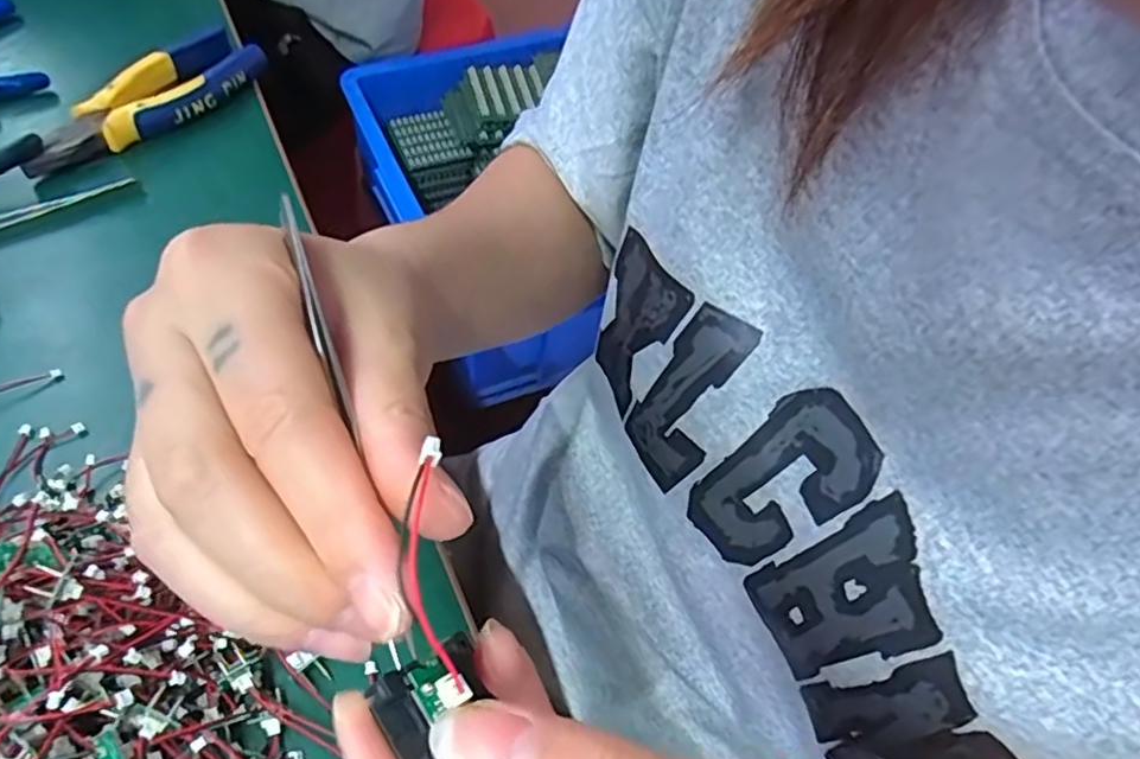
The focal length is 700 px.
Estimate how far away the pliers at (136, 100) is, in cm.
42.1
